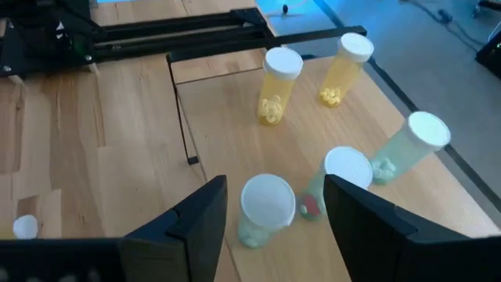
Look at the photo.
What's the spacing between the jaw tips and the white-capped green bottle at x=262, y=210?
From the fingertips, the distance to the white-capped green bottle at x=262, y=210 comes to 16mm.
